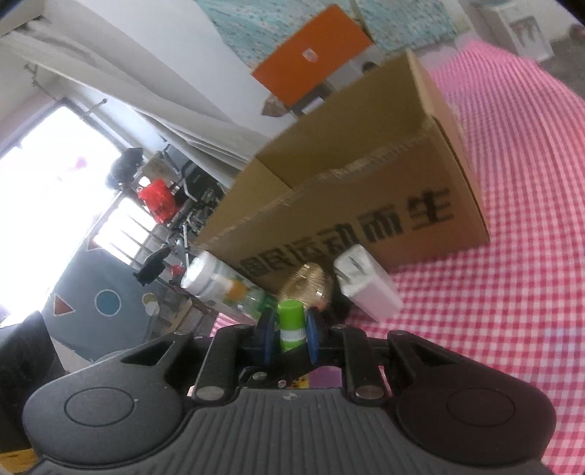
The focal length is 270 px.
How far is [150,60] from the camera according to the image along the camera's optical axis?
97.3 cm

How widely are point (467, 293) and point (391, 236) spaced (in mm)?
69

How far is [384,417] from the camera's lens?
4.5cm

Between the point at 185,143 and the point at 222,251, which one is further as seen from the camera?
the point at 185,143

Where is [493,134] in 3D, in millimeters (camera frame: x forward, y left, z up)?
(205, -208, 116)

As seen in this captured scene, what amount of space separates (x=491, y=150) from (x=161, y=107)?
128.6 centimetres

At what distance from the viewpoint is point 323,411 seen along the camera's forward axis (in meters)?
0.05

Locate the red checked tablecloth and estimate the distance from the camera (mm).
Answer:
(494,311), 131 mm

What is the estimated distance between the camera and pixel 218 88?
3.918ft

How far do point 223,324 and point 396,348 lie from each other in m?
0.34

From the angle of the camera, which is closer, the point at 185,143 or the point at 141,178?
the point at 185,143

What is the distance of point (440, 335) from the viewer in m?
0.15

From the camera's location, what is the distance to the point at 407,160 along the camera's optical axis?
5.35 inches

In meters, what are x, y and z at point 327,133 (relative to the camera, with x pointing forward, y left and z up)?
(0.358, -0.051, 0.160)

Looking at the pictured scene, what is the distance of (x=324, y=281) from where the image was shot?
0.21 m

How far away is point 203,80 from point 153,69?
0.28m

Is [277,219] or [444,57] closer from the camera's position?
[277,219]

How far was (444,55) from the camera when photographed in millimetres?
1038
